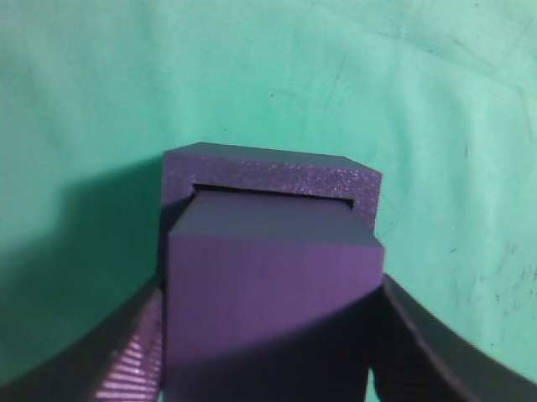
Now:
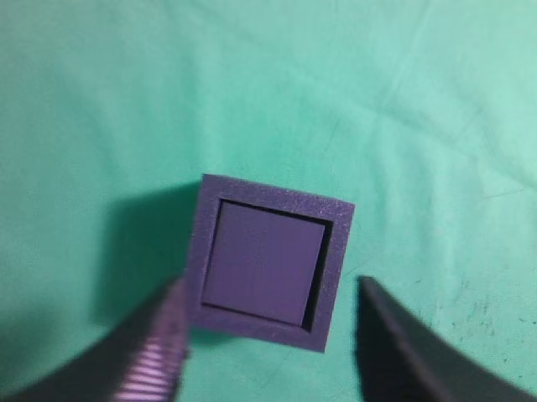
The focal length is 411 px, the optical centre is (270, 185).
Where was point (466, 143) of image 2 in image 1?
[512, 72]
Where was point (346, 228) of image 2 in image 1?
[371, 207]
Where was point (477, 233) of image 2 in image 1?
[526, 185]
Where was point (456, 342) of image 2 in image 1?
[500, 316]
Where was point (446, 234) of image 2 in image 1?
[487, 191]
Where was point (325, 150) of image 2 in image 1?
[330, 97]
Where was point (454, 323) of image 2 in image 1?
[498, 296]
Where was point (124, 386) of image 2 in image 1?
on the gripper
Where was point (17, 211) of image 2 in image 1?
out of view
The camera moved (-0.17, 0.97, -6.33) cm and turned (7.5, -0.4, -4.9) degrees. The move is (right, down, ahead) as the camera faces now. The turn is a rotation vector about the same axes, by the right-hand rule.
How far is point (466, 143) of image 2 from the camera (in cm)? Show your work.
In image 1: (512, 72)
Lens distortion: small
Without the rotation = (512, 72) rotated by (-7.5, 0.4, 4.9) degrees = (516, 148)
Parallax in x = 516 - 466 = 50 px
Pixels from centre = 516 - 270 = 246 px
Depth = (focal length × move right - pixels from centre × move ahead) / parallax = (411 × (-0.17) - 246 × (-6.33)) / 50 = (-69.87 - (-1557.18)) / 50 = 1487.31 / 50 = 29.7 cm
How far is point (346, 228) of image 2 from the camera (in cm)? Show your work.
In image 1: (371, 207)
Lens distortion: small
Without the rotation = (371, 207) rotated by (-7.5, 0.4, 4.9) degrees = (371, 271)
Parallax in y = 271 - 228 = 43 px
Pixels from centre = 271 - 185 = 86 px
Depth = (focal length × move down - pixels from centre × move ahead) / parallax = (411 × 0.97 - 86 × (-6.33)) / 43 = (398.67 - (-544.38)) / 43 = 943.05 / 43 = 21.9 cm
